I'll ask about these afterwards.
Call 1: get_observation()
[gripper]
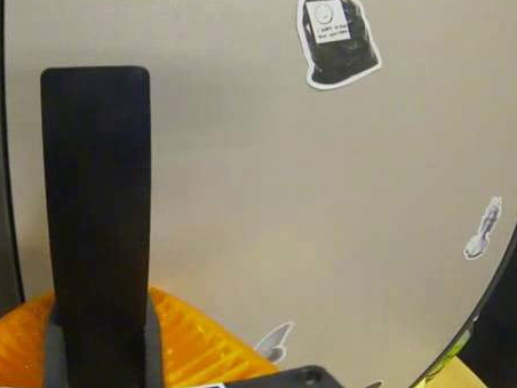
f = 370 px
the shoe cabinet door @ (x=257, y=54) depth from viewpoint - 134 millimeters
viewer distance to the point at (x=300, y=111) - 148 millimeters
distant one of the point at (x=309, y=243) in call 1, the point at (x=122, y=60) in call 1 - the point at (x=309, y=243) in call 1
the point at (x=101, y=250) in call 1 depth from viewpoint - 100 millimeters
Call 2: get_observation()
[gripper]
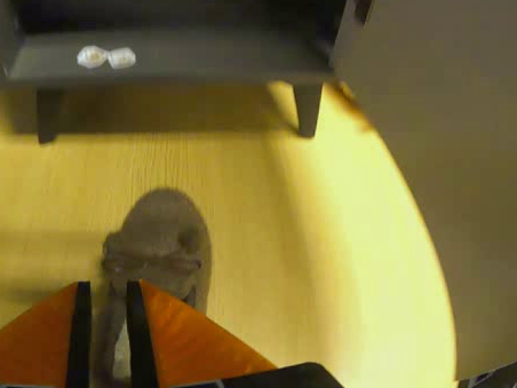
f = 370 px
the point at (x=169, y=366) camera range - 94 millimeters
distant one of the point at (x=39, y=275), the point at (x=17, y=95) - the point at (x=17, y=95)
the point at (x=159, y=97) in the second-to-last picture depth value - 125 millimeters
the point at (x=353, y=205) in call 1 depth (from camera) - 175 millimeters
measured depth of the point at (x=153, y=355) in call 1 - 99 millimeters
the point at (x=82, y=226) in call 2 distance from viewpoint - 332 millimeters
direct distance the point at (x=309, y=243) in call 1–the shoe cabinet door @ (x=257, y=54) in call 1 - 95 millimeters
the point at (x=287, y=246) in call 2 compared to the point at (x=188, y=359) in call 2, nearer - the point at (x=188, y=359) in call 2
